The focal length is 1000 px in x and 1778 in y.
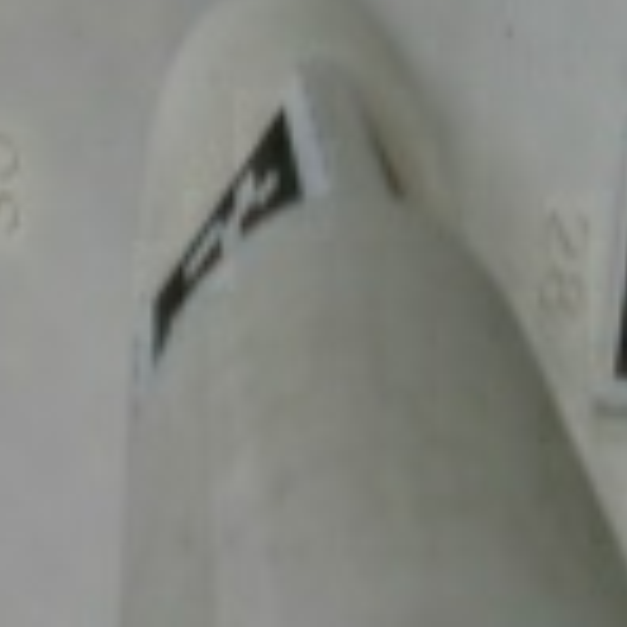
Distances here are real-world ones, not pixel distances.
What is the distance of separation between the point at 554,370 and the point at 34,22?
0.086 m

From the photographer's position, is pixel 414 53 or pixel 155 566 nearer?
pixel 155 566

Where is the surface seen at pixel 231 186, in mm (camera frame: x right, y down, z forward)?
(-9, -8, 113)

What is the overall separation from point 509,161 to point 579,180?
1.1 cm

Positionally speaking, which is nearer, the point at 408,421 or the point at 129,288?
the point at 408,421

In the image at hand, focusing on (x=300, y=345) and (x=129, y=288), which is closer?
(x=300, y=345)

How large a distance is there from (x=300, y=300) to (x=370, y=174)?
19mm

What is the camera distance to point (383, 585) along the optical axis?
6.1 cm

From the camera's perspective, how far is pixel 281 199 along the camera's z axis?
10.0 cm

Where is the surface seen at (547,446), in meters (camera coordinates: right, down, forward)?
(0.017, 0.005, 0.075)

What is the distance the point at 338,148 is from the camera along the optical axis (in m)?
0.101

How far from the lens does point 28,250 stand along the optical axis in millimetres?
148

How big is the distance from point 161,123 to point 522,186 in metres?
0.055

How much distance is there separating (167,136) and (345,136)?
4.7 centimetres

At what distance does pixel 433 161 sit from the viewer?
0.505 ft

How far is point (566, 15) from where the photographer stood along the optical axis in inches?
6.00

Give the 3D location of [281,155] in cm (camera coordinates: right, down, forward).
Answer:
(-0.3, -1.0, 10.7)

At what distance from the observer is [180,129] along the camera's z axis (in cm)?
14.2

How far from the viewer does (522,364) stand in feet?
0.273

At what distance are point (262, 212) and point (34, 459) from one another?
0.223ft

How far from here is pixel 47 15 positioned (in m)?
0.142
